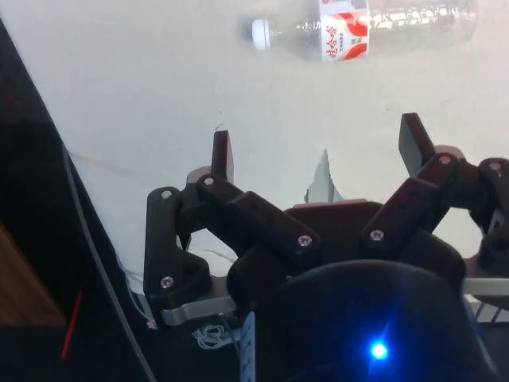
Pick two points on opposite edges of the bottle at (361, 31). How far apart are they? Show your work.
Real size ≈ 22.6 cm
Edge pixels: (252, 31), (474, 31)
Apparent size = 474 − 252 = 222 px
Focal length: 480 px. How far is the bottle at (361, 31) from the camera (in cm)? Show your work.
Distance = focal length × real size / apparent size = 480 × 22.6 / 222 = 48.9 cm
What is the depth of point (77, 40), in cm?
57.4
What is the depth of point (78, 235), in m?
1.341
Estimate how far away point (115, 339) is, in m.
1.153
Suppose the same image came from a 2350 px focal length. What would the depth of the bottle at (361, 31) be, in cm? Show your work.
Distance = focal length × real size / apparent size = 2350 × 22.6 / 222 = 239.2 cm
